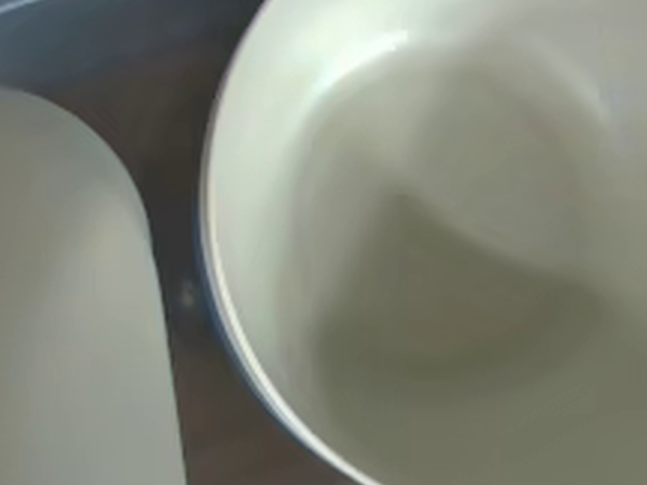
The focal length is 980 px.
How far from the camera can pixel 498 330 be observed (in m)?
0.317

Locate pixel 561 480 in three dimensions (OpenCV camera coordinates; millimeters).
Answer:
(64, 65, 266)

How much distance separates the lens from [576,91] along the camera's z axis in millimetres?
320

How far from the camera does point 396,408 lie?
297mm

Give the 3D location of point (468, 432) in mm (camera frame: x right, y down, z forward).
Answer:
(42, 57, 290)

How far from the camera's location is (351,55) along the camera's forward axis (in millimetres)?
303

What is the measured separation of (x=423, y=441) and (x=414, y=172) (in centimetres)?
8.8

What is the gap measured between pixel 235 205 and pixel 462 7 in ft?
0.301

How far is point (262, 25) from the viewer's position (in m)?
0.247

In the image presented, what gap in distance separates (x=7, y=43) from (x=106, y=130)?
0.228 feet

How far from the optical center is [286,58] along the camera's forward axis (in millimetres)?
275

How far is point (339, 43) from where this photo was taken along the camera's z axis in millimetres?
294

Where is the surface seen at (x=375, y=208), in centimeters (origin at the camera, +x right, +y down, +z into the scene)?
(1.6, -1.0, 31.6)

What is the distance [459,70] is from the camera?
0.320m

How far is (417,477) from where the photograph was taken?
0.862 ft
